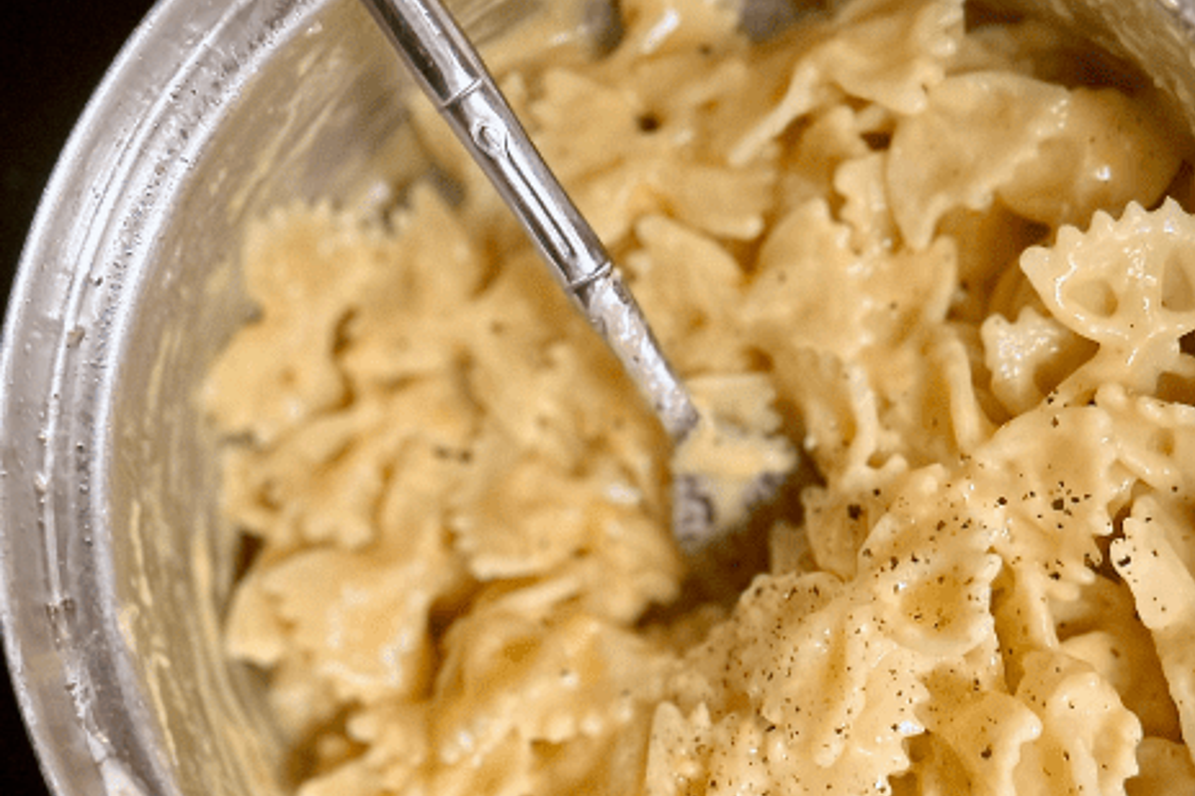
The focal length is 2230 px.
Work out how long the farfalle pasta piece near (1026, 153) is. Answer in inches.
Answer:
About 1.6 inches
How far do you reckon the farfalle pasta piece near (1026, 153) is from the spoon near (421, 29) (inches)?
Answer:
About 3.5 inches
